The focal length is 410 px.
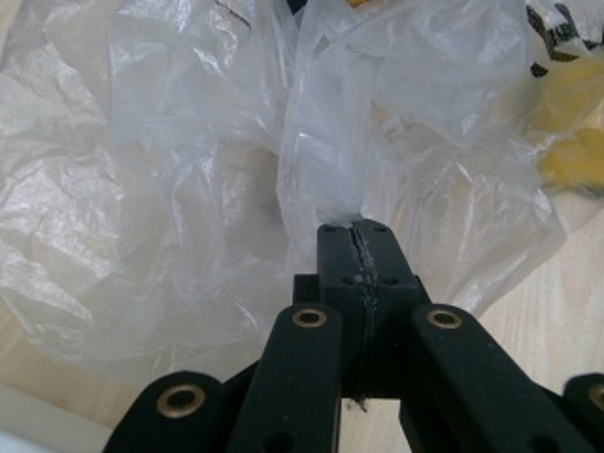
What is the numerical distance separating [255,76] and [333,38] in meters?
0.031

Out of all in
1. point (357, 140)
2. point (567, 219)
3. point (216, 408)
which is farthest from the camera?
point (567, 219)

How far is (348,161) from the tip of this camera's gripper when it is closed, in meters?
0.036

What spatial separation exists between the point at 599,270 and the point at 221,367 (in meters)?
0.150

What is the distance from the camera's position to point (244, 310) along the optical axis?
148 mm

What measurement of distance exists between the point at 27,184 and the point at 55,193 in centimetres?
1.0

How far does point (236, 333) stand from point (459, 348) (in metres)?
0.097

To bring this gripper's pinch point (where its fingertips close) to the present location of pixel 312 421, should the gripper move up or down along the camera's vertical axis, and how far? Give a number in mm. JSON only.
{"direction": "down", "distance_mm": 17}

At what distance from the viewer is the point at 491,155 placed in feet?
0.545

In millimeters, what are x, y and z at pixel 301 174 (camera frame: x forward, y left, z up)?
(133, 0, 17)

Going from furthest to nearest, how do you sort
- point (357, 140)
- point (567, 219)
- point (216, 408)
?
point (567, 219) → point (357, 140) → point (216, 408)

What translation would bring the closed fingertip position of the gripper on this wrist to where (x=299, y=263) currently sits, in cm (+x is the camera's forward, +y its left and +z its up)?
(2.8, 1.4, -0.5)

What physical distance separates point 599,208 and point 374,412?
0.126 metres

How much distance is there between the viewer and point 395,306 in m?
0.080

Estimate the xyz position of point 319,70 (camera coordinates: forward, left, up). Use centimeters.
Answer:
(14.2, -0.6, 5.4)

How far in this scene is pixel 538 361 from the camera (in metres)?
0.146

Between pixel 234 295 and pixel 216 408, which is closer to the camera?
pixel 216 408

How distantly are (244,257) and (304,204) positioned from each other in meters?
0.037

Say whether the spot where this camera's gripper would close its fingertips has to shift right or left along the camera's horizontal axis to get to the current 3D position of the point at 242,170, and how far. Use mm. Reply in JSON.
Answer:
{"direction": "left", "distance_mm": 36}

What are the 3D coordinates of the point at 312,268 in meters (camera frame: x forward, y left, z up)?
(0.137, -0.004, -0.014)

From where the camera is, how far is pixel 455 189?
160mm

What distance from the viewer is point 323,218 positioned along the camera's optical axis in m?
0.130

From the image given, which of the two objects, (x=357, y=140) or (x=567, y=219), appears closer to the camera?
(x=357, y=140)

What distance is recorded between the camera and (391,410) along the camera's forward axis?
135mm

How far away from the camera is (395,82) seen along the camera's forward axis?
6.42 inches

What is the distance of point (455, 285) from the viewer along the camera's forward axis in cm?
15.1

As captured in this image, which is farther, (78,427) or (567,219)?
(567,219)
